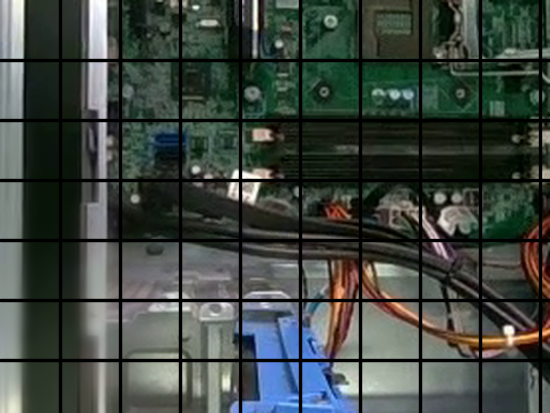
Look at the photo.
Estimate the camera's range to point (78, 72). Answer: 25.8 centimetres
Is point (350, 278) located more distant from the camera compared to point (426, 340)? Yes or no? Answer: no
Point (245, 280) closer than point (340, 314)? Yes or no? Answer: no
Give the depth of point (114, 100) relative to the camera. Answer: 40.8 centimetres
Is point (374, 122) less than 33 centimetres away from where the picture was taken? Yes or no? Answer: no
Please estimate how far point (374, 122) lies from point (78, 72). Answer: 20.1 centimetres
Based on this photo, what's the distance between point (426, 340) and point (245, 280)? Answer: 10.8 centimetres
